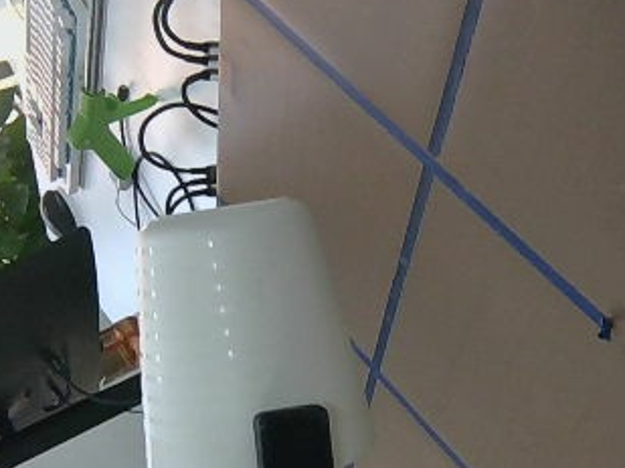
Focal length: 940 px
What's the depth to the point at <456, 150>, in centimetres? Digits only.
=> 58.0
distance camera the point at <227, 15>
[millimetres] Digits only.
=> 737
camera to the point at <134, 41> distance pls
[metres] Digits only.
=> 1.092
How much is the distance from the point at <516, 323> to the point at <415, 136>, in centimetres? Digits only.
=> 13.5
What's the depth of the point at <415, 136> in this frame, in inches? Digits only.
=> 23.9
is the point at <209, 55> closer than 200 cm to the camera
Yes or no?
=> Yes
